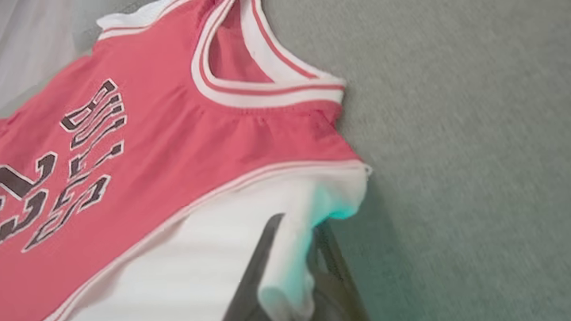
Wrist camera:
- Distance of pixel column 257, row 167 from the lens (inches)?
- ~7.9 in
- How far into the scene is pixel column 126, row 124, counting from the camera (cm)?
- ~27.8 cm
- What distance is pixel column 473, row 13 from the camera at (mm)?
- ~237 mm
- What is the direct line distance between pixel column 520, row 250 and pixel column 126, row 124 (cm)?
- ~24.9 cm
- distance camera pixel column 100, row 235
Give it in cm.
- ~21.5 cm
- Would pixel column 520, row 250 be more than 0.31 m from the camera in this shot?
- Nope
